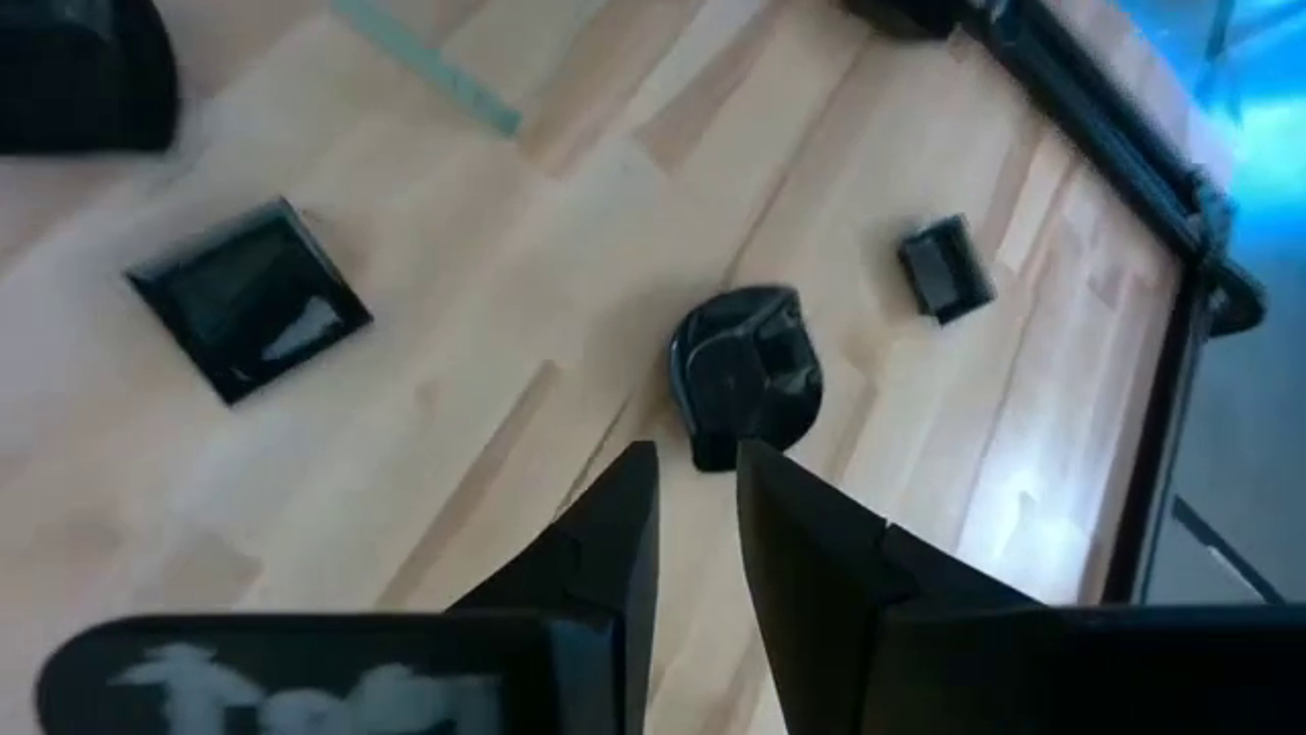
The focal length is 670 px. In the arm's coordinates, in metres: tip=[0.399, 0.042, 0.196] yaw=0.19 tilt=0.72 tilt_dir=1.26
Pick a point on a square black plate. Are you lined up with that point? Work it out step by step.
Square black plate: pixel (256, 305)
Where the gripper would land if lowered straight down: (494, 513)
Gap right in the image: about -0.100 m
Gap up in the image: about 0.077 m
Image right, in the arm's axes = (cos(yaw), sin(yaw)) = (cos(0.19), sin(0.19)) = (0.982, 0.189)
Image up, in the arm's axes = (-sin(yaw), cos(yaw)) = (-0.189, 0.982)
Move = gap right * image right + gap up * image up = -0.100 * (0.982, 0.189) + 0.077 * (-0.189, 0.982) = (-0.113, 0.057) m
New position = tip + move = (0.399, 0.042) + (-0.113, 0.057) = (0.286, 0.099) m
Length of the move = sqrt((-0.113)^2 + 0.057^2) = 0.127 m
Lined up (within 0.02 m)? 0.127 >= 0.02, so no
